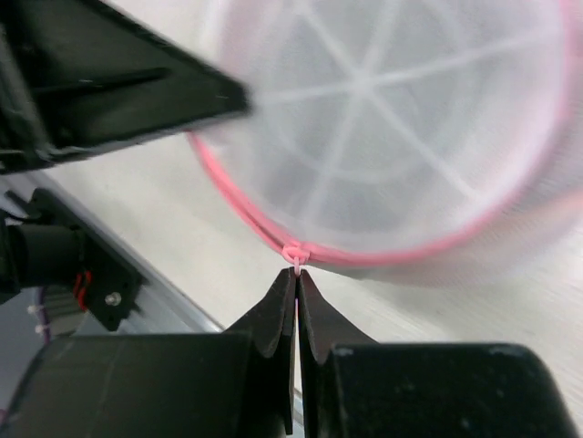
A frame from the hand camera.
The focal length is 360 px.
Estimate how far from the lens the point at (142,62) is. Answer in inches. Roughly 5.6 inches.
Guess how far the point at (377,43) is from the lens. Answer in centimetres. Looks like 15.4 centimetres.
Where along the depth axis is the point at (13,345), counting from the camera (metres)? Around 0.454 metres.
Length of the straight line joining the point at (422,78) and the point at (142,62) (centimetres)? Approximately 11.4 centimetres.
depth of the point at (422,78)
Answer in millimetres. It's 147 millimetres away.
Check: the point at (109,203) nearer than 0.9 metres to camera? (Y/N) Y
